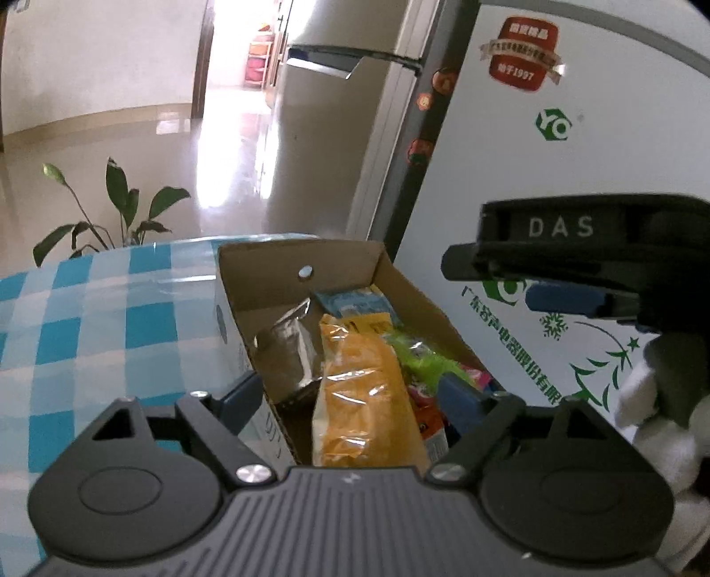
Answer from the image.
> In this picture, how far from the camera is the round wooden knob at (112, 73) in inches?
not in view
> What is the depth value of the spot at (246, 184) in inches?
52.2
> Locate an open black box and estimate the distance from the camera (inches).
open black box not found
> For this image, determine the depth of the open cardboard box at (275, 284). Measure in inches.
12.8
> For the log: distance between the spot at (79, 343) and the spot at (305, 260) in inches?
9.9
> Find the distance between the silver packet and the camera. Measure in inches.
9.2
> Where in the image do you see the blue-checked tablecloth, and how far from the camera (in inches)?
(111, 329), 10.4 inches
